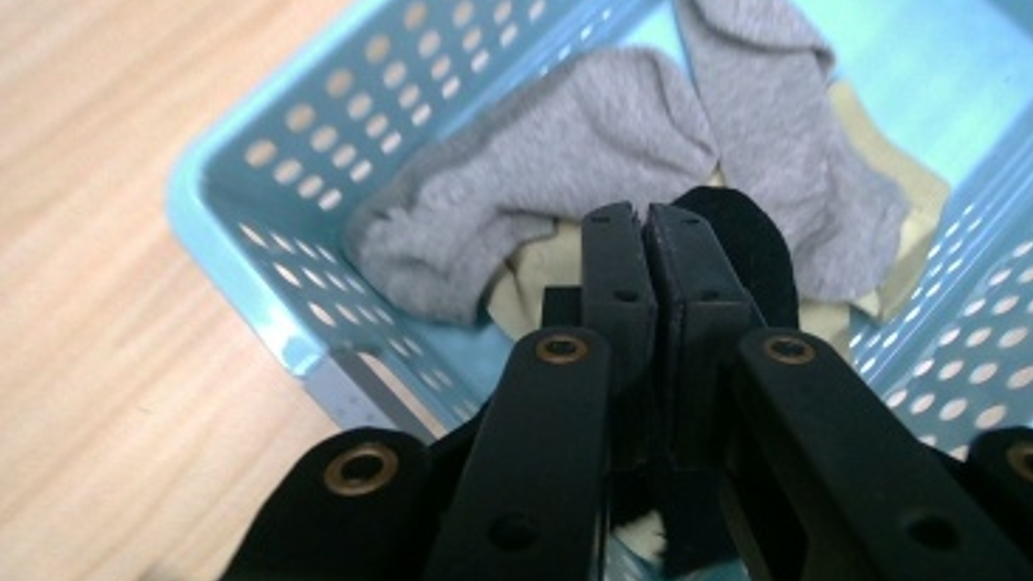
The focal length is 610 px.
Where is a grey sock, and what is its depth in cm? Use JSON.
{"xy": [596, 139], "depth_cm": 24.3}
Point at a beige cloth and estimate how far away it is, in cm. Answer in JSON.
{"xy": [543, 266], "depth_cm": 23.4}
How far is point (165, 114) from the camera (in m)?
0.25
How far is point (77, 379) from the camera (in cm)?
23.1
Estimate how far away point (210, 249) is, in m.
0.16
